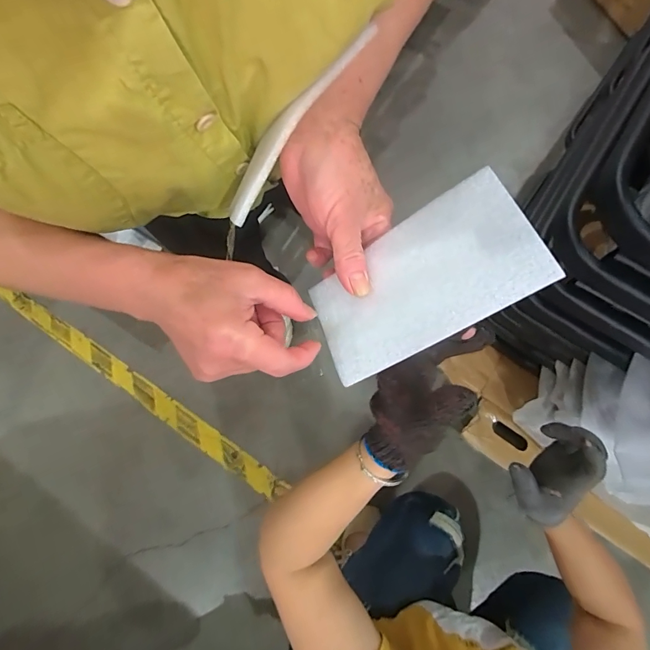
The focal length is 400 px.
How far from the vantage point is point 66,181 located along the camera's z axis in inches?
8.27

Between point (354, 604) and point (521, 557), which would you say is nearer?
point (354, 604)

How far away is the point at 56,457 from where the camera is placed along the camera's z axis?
1157mm

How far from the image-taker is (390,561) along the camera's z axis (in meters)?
0.694

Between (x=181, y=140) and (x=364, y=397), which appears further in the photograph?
(x=364, y=397)

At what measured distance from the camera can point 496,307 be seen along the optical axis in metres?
0.218

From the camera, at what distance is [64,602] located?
1186 mm

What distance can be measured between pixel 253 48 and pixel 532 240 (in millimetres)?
173

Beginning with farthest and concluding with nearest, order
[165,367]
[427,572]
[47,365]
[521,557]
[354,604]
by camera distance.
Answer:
[47,365]
[165,367]
[521,557]
[427,572]
[354,604]

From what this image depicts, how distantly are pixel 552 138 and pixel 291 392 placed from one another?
1247 millimetres

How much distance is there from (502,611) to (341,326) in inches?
28.65

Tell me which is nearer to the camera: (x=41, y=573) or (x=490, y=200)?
(x=490, y=200)

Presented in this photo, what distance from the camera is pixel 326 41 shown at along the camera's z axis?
0.669 feet

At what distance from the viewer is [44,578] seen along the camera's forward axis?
1.192m

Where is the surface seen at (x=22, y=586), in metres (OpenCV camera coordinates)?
(-0.882, 0.763, 1.154)

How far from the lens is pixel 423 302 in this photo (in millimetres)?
240

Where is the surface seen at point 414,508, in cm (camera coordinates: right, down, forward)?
(16.0, 32.9, 70.9)

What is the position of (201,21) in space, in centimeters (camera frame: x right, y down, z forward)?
(-5.5, -13.4, 17.5)

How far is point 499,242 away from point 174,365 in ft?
3.520

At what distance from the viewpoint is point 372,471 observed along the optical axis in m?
0.360

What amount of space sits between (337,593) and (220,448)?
2.348 feet

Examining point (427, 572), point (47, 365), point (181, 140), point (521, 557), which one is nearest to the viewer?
point (181, 140)

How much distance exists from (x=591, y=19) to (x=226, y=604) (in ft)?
7.656
